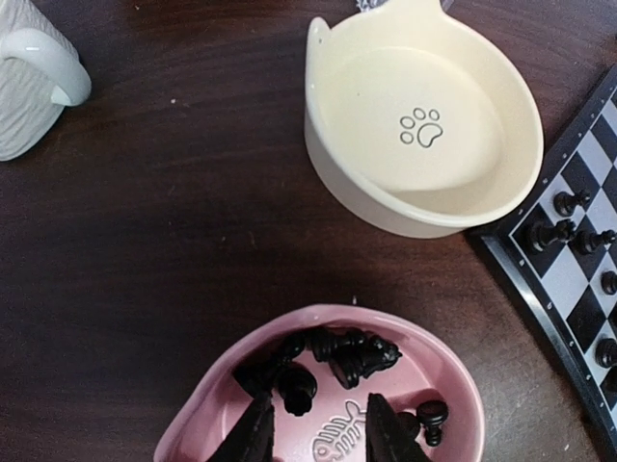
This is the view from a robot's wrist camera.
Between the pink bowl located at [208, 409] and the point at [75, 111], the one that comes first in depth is the pink bowl located at [208, 409].
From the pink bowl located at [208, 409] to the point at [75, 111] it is 200 millimetres.
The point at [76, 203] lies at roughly 154 millimetres from the camera.
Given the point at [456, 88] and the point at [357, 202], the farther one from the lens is the point at [456, 88].
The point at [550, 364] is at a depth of 158 millimetres.
